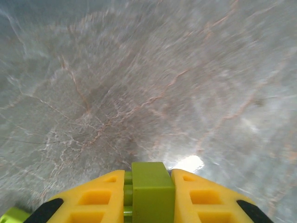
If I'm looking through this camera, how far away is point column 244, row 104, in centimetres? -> About 15.2 cm
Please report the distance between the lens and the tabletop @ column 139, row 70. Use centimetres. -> About 13.3 cm
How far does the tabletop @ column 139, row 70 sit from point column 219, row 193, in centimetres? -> About 9.4 cm
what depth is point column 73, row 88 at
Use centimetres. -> About 12.4 cm
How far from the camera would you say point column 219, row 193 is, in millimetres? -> About 70 mm
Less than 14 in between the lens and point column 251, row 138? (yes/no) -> Yes
